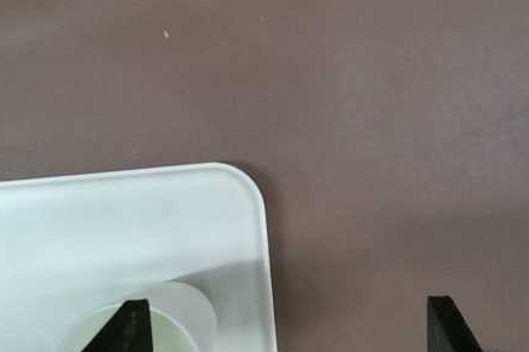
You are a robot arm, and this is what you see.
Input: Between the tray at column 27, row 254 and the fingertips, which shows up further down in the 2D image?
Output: the fingertips
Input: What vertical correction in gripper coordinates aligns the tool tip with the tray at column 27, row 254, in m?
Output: down: 0.036m
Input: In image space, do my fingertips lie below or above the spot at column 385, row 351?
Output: above
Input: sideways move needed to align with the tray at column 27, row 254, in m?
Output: left: 0.180m
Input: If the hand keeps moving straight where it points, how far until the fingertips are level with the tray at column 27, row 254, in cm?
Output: 14.1cm
